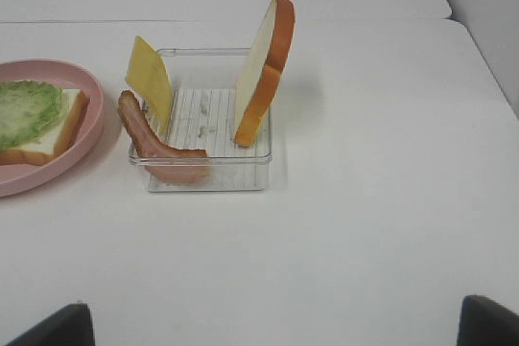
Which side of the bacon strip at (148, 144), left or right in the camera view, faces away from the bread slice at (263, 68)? Left
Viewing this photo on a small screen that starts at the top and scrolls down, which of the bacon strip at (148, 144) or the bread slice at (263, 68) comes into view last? The bacon strip
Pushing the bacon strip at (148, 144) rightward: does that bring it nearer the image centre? Yes
